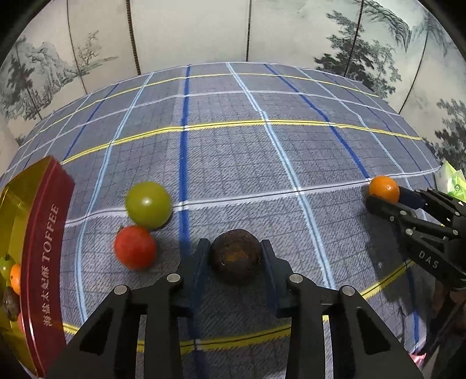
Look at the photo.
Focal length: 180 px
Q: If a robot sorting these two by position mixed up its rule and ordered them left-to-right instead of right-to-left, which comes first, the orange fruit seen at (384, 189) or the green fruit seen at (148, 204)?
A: the green fruit
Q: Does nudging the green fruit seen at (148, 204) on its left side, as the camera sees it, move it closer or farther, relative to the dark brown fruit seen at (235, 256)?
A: closer
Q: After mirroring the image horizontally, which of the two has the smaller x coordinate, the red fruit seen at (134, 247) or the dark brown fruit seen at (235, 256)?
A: the dark brown fruit
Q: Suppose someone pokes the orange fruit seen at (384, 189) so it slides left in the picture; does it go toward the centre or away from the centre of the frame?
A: toward the centre
